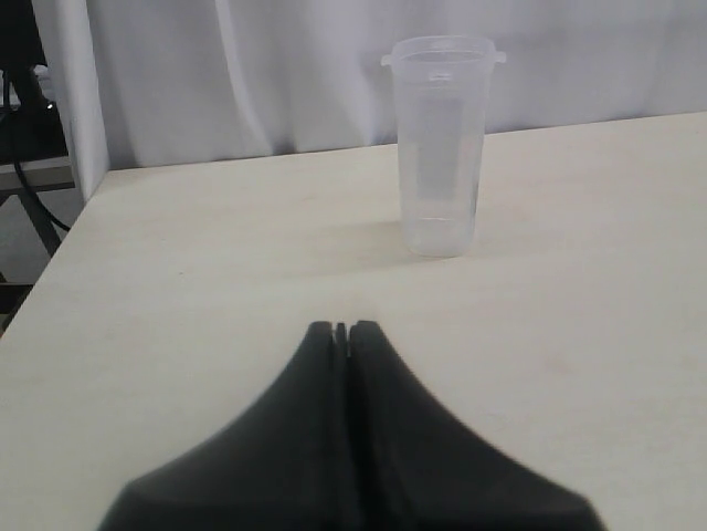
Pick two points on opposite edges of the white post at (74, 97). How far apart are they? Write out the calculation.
Physical size: about 4.6 cm
Edges: (56, 102), (99, 92)
Apparent size = sqrt((99 - 56)^2 + (102 - 92)^2) = 44 px
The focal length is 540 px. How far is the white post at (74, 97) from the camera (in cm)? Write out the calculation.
Depth = focal length * physical size / apparent size = 540 * 4.6 / 44 = 56.5 cm
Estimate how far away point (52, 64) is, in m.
0.581
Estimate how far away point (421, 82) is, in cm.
38.8
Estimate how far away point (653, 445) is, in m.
0.305
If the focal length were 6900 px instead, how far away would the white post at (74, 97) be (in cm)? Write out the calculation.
Depth = focal length * physical size / apparent size = 6900 * 4.6 / 44 = 721.4 cm
